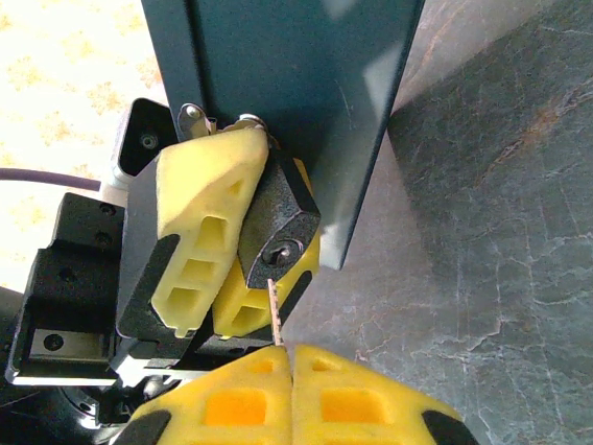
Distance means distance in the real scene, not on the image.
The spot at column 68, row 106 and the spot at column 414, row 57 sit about 60.7 centimeters from each other.
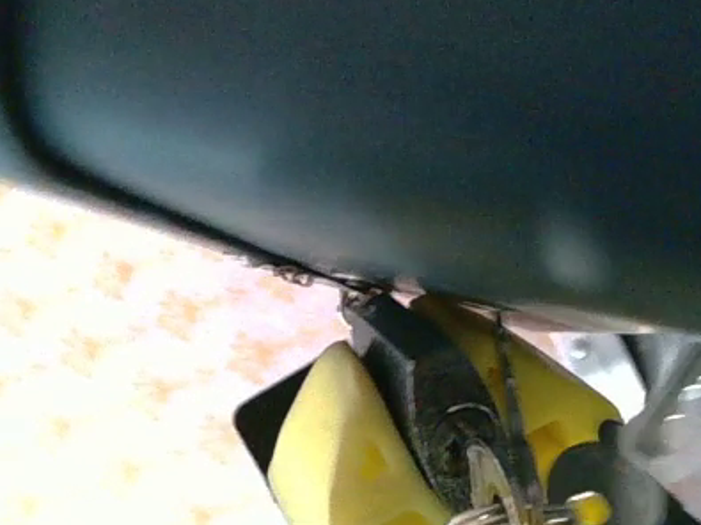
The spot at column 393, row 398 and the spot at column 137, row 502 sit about 74.1 centimeters from each other.
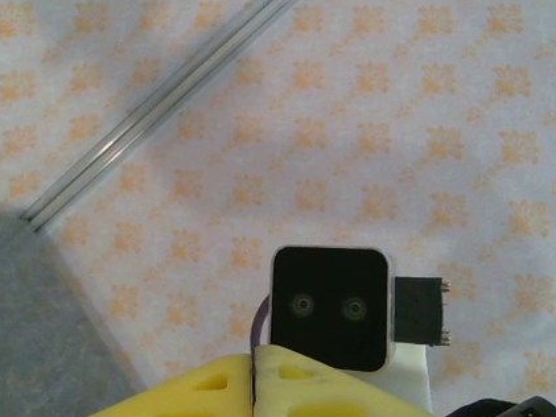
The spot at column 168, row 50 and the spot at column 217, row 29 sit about 8.8 centimeters from each other.
